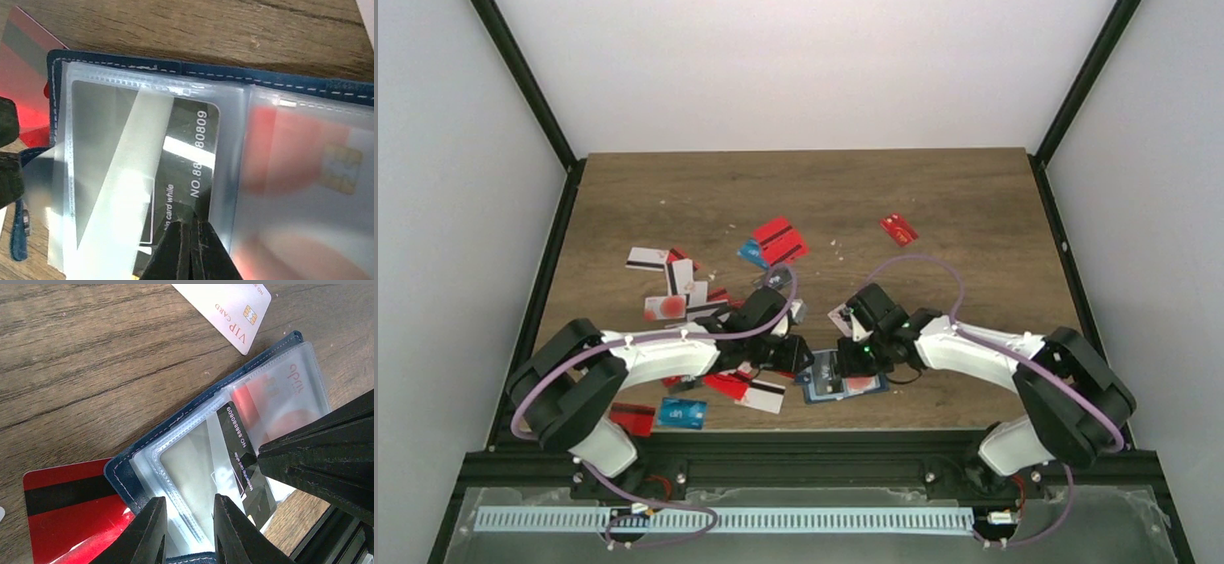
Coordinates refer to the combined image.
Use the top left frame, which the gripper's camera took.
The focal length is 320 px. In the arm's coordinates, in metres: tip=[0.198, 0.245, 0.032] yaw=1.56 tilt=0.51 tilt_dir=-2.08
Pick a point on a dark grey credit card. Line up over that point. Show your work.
Dark grey credit card: pixel (187, 145)
Where the gripper would land: (196, 234)
Offset right in the image ≈ -0.002 m
Offset up in the image ≈ 0.028 m
Image right, in the arm's axes = (cos(yaw), sin(yaw)) = (cos(1.56), sin(1.56)) = (0.011, 1.000)
Image up, in the arm's axes = (-sin(yaw), cos(yaw)) = (-1.000, 0.011)
Move = offset right · image right + offset up · image up = -0.002 · (0.011, 1.000) + 0.028 · (-1.000, 0.011) = (-0.028, -0.002) m
Target = tip + move = (0.198, 0.245) + (-0.028, -0.002) = (0.170, 0.243) m
Length of the move = √((-0.028)² + (-0.002)²) = 0.028 m
Already lined up (within 0.02 m)? 0.028 ≥ 0.02, so no
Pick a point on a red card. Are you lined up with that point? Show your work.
Red card: pixel (19, 89)
Where the gripper would land: (196, 234)
Offset right in the image ≈ -0.092 m
Offset up in the image ≈ 0.040 m
Image right, in the arm's axes = (cos(yaw), sin(yaw)) = (cos(1.56), sin(1.56)) = (0.011, 1.000)
Image up, in the arm's axes = (-sin(yaw), cos(yaw)) = (-1.000, 0.011)
Move = offset right · image right + offset up · image up = -0.092 · (0.011, 1.000) + 0.040 · (-1.000, 0.011) = (-0.041, -0.092) m
Target = tip + move = (0.198, 0.245) + (-0.041, -0.092) = (0.157, 0.153) m
Length of the move = √((-0.041)² + (-0.092)²) = 0.101 m
Lined up (within 0.02 m)? 0.101 ≥ 0.02, so no
